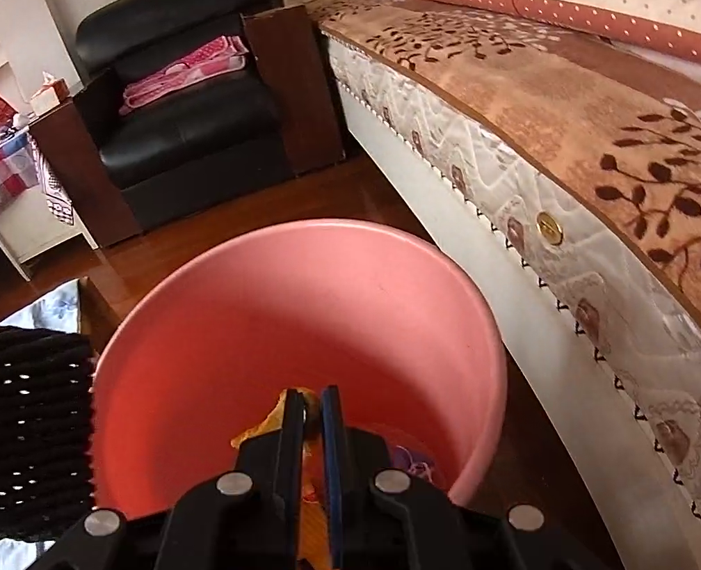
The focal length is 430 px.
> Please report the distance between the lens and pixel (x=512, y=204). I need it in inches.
Approximately 19.5 inches
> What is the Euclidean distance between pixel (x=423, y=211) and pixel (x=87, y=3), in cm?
Approximately 168.6 centimetres
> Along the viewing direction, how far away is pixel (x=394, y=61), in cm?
Approximately 65.8 centimetres
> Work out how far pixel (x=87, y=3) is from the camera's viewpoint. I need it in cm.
Approximately 127.4 centimetres
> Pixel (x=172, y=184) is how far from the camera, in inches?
Approximately 48.4 inches
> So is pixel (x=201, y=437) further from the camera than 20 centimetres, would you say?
Yes
